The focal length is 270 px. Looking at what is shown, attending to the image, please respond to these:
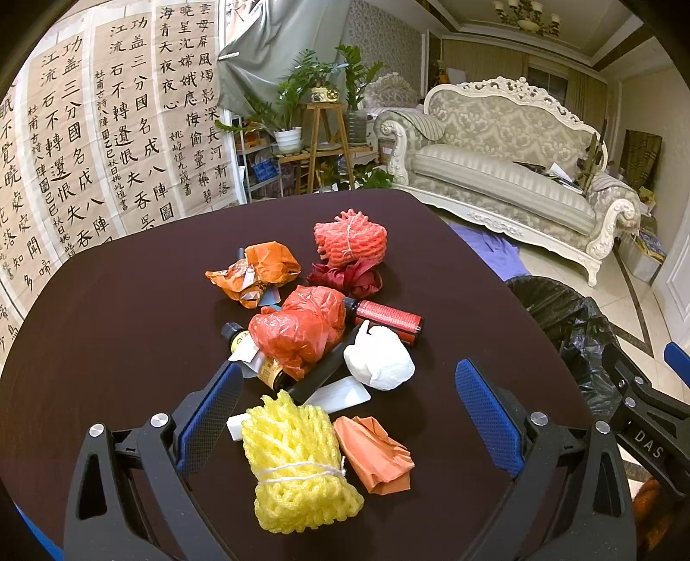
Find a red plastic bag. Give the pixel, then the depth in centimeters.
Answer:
(302, 328), 14.8 centimeters

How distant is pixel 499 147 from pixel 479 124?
9.43 inches

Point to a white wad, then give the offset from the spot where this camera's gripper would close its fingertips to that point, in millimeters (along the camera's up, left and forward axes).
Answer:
(380,358), offset (-6, -19, 22)

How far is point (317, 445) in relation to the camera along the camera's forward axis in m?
0.113

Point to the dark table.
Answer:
(108, 324)

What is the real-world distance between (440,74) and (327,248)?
5351 millimetres

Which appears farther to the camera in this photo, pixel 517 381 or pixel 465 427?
pixel 517 381

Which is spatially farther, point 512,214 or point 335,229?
point 512,214

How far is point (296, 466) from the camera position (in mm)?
96

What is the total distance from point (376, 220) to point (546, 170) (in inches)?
74.39

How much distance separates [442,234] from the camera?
33.0cm

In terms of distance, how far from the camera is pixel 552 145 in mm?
1311

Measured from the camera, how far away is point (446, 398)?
0.533ft

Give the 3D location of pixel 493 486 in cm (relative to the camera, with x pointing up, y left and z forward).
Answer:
(-12.0, -9.0, 11.1)

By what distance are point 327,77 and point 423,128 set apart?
2.547 ft

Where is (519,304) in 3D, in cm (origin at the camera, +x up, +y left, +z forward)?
(-1.4, -17.3, 22.9)

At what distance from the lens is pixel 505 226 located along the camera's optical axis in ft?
4.602

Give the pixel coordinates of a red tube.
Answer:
(388, 319)

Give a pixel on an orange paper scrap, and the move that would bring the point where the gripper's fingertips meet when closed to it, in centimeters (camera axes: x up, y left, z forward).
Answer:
[375, 458], offset (-5.4, -1.5, -1.0)

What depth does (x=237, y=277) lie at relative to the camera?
0.660 ft

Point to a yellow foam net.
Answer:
(298, 466)

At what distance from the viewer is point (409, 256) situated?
28.8 centimetres

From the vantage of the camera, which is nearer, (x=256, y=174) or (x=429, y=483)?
(x=429, y=483)
